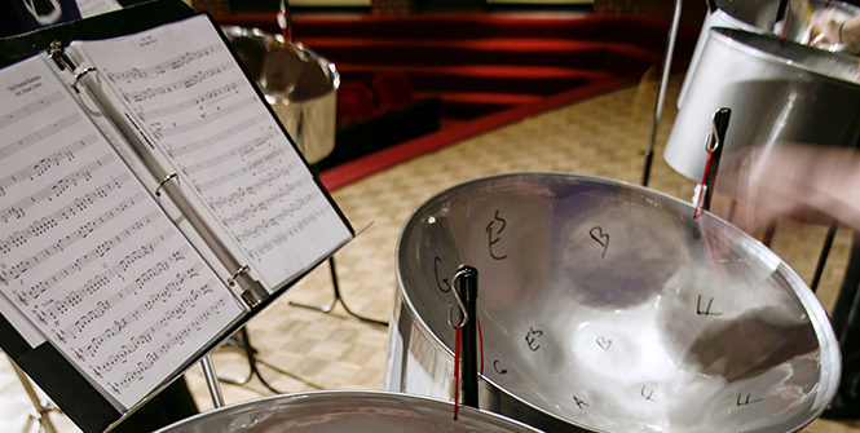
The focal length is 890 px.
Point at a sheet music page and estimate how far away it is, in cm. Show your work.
Pixel: (221, 145)
Opposite edges: (133, 36), (314, 261)
Size in pixels = √((314 − 133)² + (261 − 36)²) = 289 px
Physical size ≈ 26.5 cm
Distance = focal length × physical size ÷ size in pixels = 890 × 26.5 ÷ 289 = 81.6 cm
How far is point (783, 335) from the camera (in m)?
0.83
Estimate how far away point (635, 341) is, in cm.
90.9
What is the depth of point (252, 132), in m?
0.83
